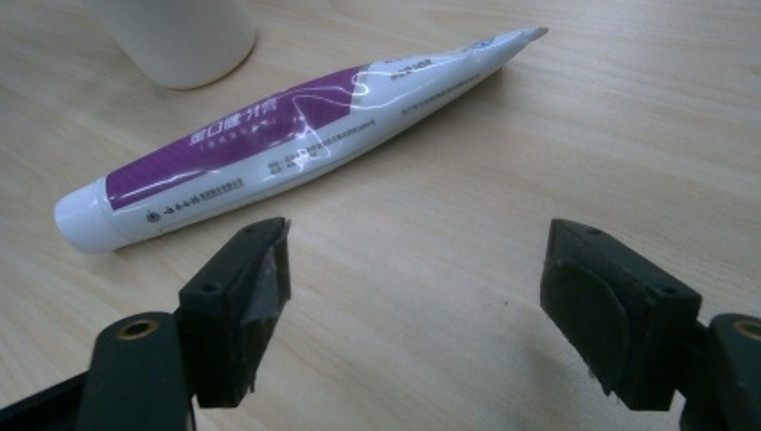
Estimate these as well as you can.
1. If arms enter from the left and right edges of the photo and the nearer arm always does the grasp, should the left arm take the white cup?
yes
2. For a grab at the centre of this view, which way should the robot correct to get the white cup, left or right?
left
